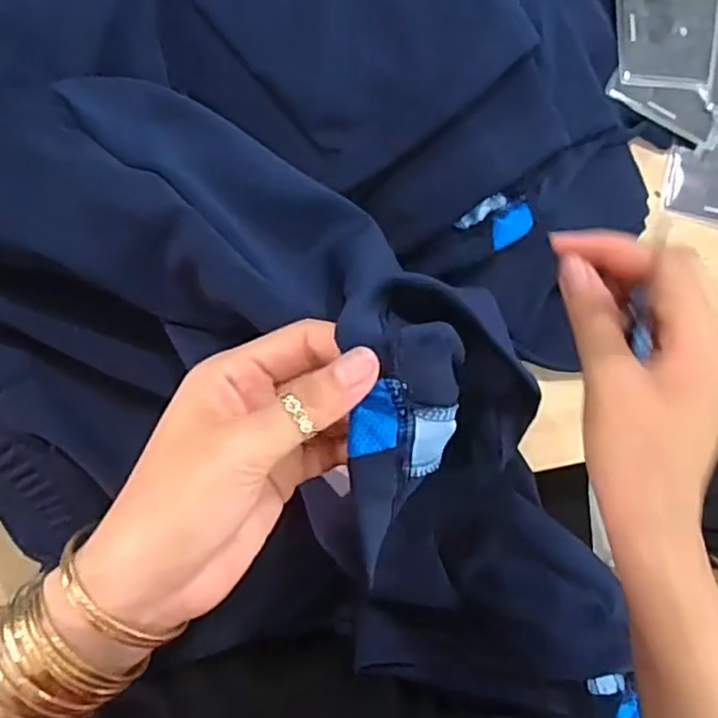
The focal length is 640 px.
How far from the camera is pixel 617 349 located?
0.245m

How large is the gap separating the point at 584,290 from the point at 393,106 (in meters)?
0.177

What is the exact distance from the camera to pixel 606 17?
470 millimetres

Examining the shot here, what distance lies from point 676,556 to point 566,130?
27.5 centimetres

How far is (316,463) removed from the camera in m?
0.274

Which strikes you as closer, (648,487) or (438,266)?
(648,487)

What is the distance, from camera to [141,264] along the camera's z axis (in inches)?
12.65

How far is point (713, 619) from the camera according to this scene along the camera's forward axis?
0.264 m

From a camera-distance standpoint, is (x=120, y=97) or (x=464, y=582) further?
(x=464, y=582)

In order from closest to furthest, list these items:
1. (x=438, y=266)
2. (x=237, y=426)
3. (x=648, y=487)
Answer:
(x=237, y=426) → (x=648, y=487) → (x=438, y=266)

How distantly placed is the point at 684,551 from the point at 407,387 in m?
0.133

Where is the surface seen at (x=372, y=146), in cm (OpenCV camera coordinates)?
(0.9, -12.4, 37.2)

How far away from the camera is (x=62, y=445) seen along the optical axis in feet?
1.130

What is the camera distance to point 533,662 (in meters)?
0.412

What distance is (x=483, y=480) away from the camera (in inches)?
15.30

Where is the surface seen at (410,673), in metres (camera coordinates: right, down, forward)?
(0.034, 0.200, 0.411)

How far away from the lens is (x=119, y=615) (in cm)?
22.2

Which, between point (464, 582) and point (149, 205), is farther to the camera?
point (464, 582)

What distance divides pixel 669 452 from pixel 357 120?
0.247 meters

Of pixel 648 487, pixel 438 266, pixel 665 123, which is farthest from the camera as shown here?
pixel 665 123

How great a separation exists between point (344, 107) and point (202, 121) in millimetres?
83

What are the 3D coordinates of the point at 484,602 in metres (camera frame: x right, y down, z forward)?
(0.083, 0.159, 0.417)

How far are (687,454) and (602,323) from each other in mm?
60
